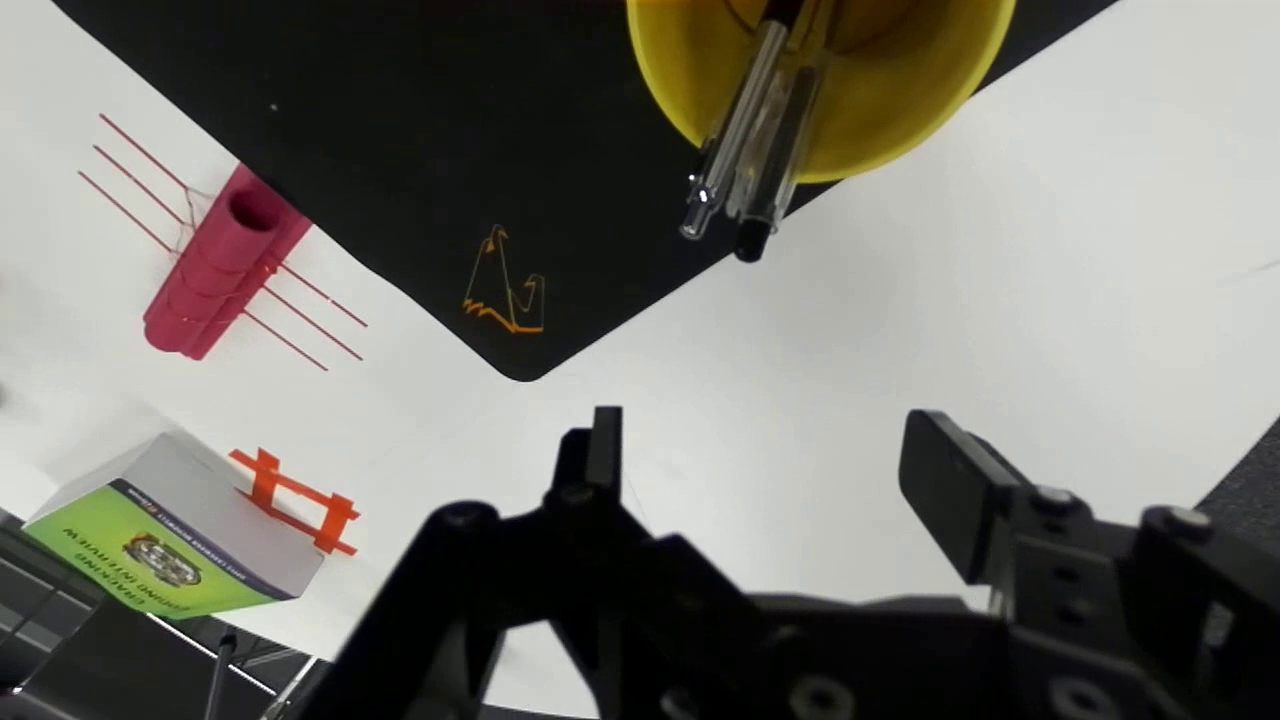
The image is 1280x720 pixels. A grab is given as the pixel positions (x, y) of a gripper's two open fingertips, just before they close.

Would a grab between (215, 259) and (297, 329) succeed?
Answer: No

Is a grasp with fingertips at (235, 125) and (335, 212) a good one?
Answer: No

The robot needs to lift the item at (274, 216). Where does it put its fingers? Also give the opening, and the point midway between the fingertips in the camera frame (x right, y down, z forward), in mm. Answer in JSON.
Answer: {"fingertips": [[172, 245], [259, 311]], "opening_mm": 58, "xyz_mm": [-251, -50, 429]}

